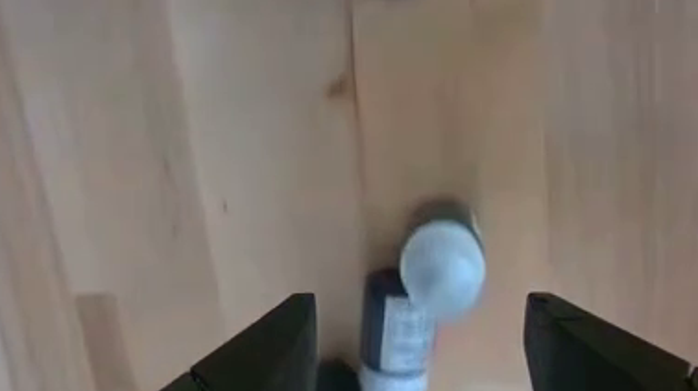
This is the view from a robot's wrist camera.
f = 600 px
Q: Report the depth value at the spot at pixel 652,209. (Unit: inches)
A: 5.8
Q: Estimate how far from the lens the spot at pixel 176,172 is. (Unit: inches)
A: 6.4
Q: please estimate depth for the spot at pixel 475,100
(Unit: inches)
A: 5.8
Q: Let me know the depth of the spot at pixel 65,39. (Unit: inches)
A: 6.3
Q: Distance of the spot at pixel 168,54 relative to the spot at pixel 65,39, in inches?
A: 1.1
Q: 8.2in: is the spot at pixel 577,296 farther than that from the camera?
A: No.
